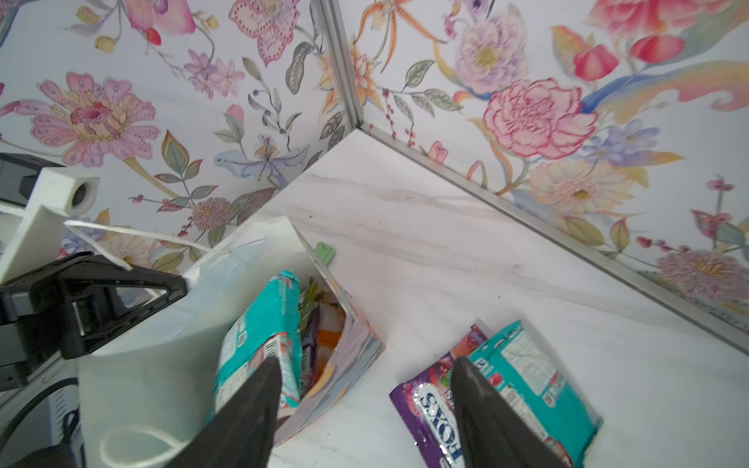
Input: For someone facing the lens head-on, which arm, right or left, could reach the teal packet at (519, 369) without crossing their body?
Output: left
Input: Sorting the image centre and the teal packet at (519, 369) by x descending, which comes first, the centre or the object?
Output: the object
